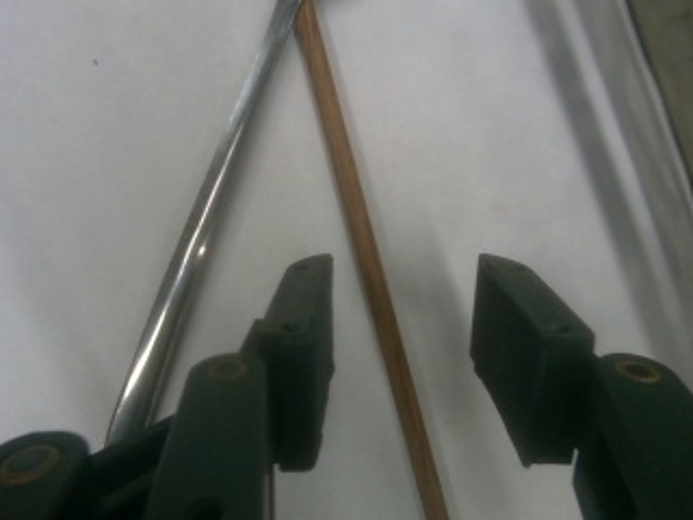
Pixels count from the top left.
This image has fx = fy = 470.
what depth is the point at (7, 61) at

roughly 0.124 meters

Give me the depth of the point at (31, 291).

roughly 0.128 meters

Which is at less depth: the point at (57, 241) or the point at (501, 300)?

the point at (501, 300)

